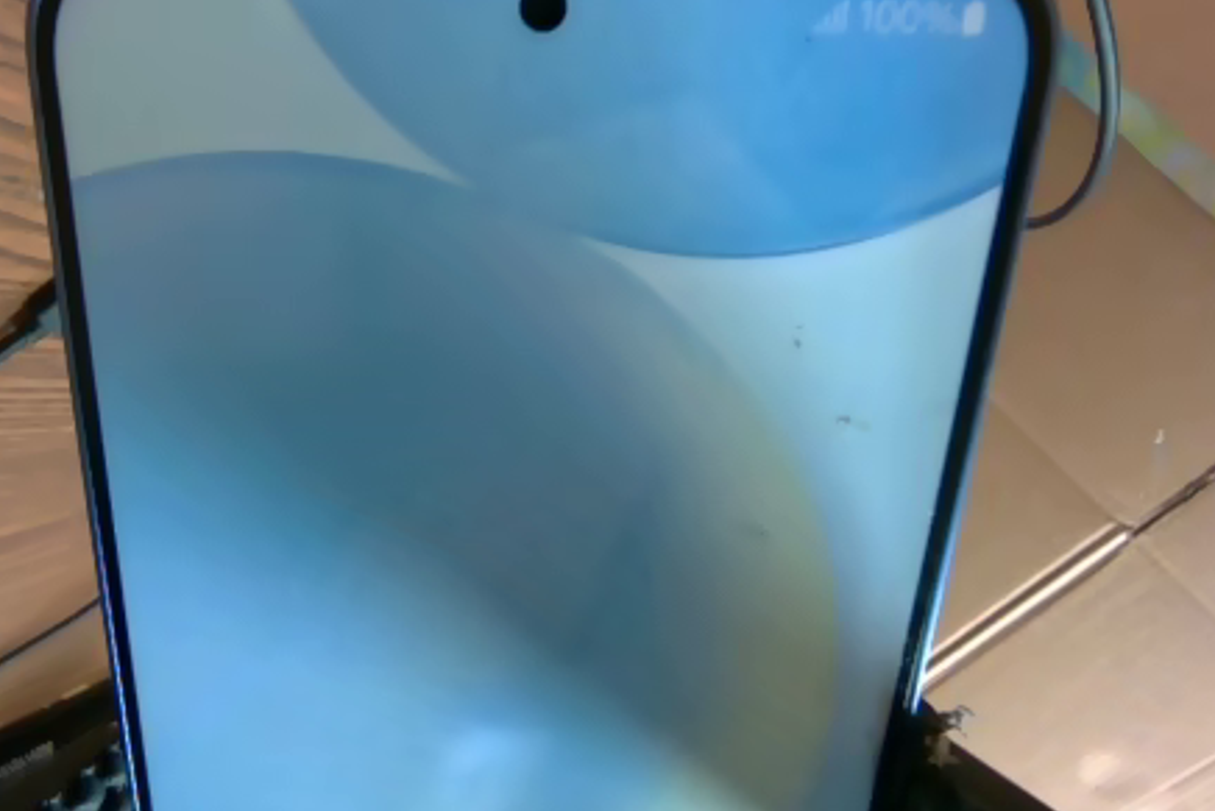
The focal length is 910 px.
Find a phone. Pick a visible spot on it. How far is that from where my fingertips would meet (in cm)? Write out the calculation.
Where the fingertips would meet: pixel (464, 776), depth ~ 9.5 cm
Phone: pixel (536, 227), depth ~ 7.1 cm
Forward = object depth - fingertip depth = 7.1 - 9.5 = -2.4 cm
Right of the fingertips ~ 0.6 cm
Down from the fingertips ~ -5.2 cm
Distance = sqrt(forward**2 + right**2 + down**2) = sqrt((-2.4)**2 + 0.6**2 + (-5.2)**2) = 5.8 cm
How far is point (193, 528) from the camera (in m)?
0.081
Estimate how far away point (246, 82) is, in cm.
6.8
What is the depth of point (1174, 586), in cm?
77.1
